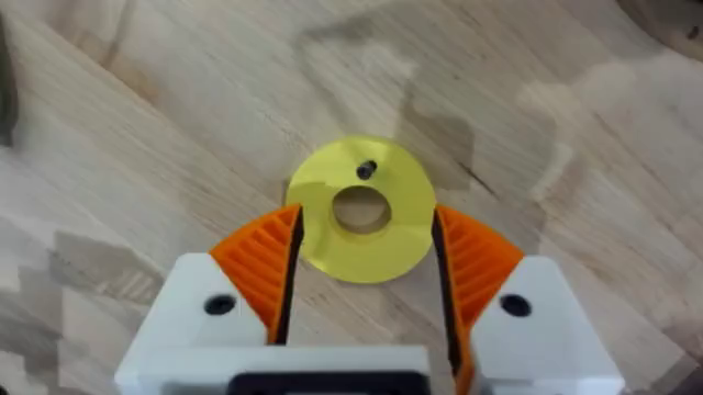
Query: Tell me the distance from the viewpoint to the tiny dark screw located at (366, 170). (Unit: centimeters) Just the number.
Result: 22
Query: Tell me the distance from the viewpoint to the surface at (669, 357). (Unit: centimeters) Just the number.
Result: 26
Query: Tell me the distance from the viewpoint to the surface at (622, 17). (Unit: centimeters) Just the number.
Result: 20
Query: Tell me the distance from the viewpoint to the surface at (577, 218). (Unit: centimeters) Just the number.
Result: 24
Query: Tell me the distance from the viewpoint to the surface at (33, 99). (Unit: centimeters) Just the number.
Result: 25
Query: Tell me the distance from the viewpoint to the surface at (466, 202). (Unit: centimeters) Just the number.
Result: 24
